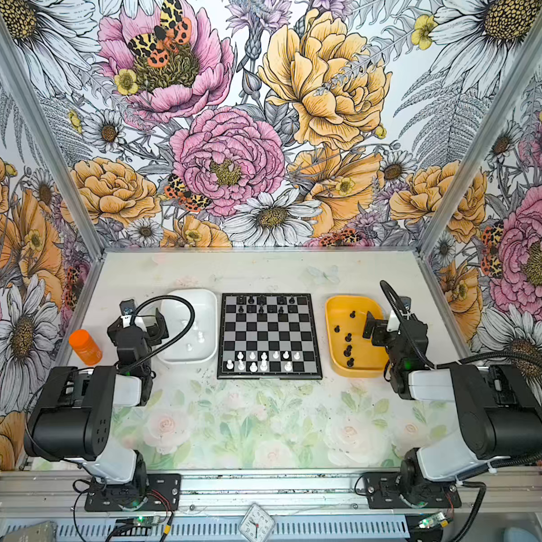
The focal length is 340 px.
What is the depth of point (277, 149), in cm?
100.1
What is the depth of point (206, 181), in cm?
107.4
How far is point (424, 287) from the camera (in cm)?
115.0
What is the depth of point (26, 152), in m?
0.901
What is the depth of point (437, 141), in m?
0.987
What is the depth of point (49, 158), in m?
0.966
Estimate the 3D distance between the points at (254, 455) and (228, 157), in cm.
80.6
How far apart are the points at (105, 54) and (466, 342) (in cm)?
127.1
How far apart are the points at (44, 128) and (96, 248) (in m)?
0.444
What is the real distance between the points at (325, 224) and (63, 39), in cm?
88.9
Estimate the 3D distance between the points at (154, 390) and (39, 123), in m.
0.764
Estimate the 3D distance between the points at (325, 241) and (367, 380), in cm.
54.5
